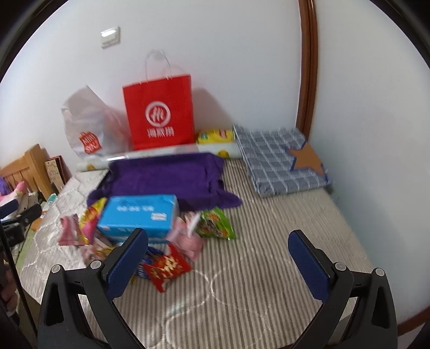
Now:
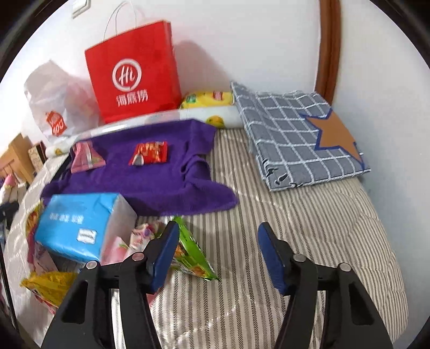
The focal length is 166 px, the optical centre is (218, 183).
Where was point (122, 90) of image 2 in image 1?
[153, 125]
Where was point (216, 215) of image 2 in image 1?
[229, 209]
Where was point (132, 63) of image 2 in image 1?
[162, 105]
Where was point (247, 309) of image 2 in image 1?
[252, 256]
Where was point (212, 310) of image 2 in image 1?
[233, 257]
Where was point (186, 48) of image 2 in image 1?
[200, 94]
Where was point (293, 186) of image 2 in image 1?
[274, 194]
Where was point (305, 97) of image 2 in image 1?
[287, 134]
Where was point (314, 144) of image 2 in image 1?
[290, 168]
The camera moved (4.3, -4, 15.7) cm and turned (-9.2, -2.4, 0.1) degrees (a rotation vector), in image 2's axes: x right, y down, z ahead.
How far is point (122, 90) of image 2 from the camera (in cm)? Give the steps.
In image 1: (153, 125)
Lens distortion: too large to triangulate
Estimated depth ≈ 31.3 cm
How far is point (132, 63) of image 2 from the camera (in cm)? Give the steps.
In image 1: (162, 105)
Lens distortion: too large to triangulate
Estimated depth ≈ 26.7 cm
